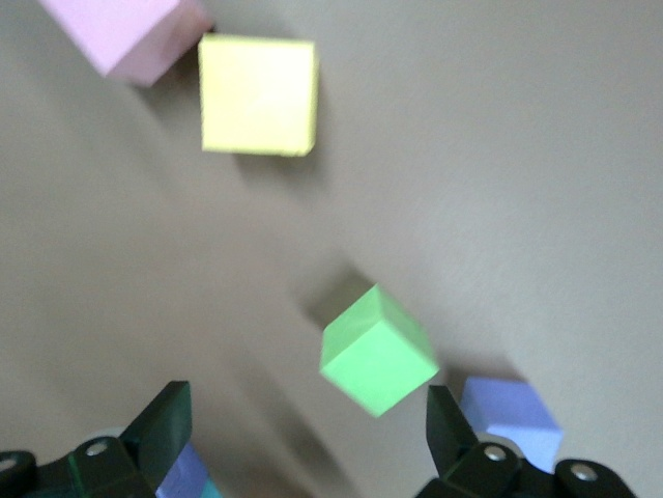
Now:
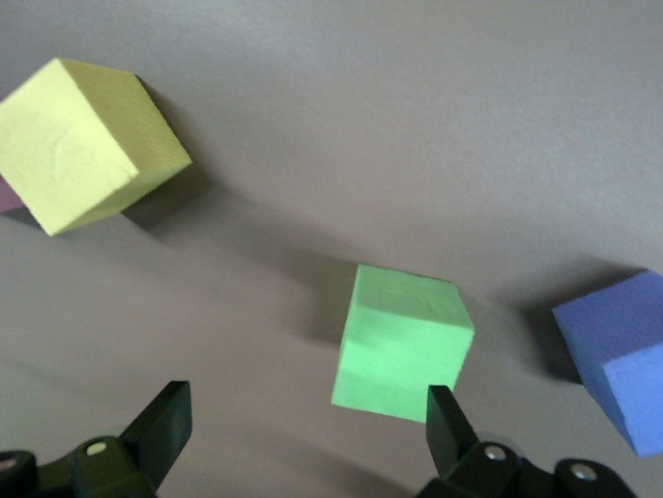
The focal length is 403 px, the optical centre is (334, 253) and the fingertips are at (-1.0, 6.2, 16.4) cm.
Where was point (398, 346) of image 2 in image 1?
[388, 355]
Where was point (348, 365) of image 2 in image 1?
[350, 350]
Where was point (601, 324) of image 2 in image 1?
[494, 402]
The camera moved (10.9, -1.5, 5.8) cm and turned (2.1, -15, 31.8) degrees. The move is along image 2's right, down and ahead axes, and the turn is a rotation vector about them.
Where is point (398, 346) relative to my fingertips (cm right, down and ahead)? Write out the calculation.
Same point in image 1: (388, 355)
Lens distortion: small
Without the rotation = (388, 355) rotated by (-2.1, 15, -31.8) degrees = (554, 301)
Parallax in x = 554 - 398 = 156 px
Pixels from centre = 554 - 334 = 220 px
Depth = (focal length * move right - pixels from centre * move ahead) / parallax = (403 * 10.9 - 220 * 5.8) / 156 = (4392.7 - 1276) / 156 = 3116.7 / 156 = 20.0 cm
Right of the camera = (x - centre x) * depth / focal length = (398 - 334) * 20.0 / 403 = 3.2 cm
Down from the camera = (y - centre y) * depth / focal length = (346 - 253) * 20.0 / 403 = 4.6 cm
Offset = (right, down, depth) - fingertips = (3.2, 4.6, 20.0) - (-1.0, 6.2, 16.4) = (4.2, -1.6, 3.6) cm
Between the fingers? no
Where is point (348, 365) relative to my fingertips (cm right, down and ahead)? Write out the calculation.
Same point in image 1: (350, 350)
Lens distortion: small
Without the rotation = (350, 350) rotated by (-2.1, 15, -31.8) degrees = (512, 317)
Parallax in x = 512 - 348 = 164 px
Pixels from centre = 512 - 334 = 178 px
Depth = (focal length * move right - pixels from centre * move ahead) / parallax = (403 * 10.9 - 178 * 5.8) / 164 = (4392.7 - 1032.4) / 164 = 3360.3 / 164 = 20.5 cm
Right of the camera = (x - centre x) * depth / focal length = (348 - 334) * 20.5 / 403 = 0.7 cm
Down from the camera = (y - centre y) * depth / focal length = (365 - 253) * 20.5 / 403 = 5.7 cm
Offset = (right, down, depth) - fingertips = (0.7, 5.7, 20.5) - (-1.0, 6.2, 16.4) = (1.7, -0.5, 4.1) cm
Between the fingers? no
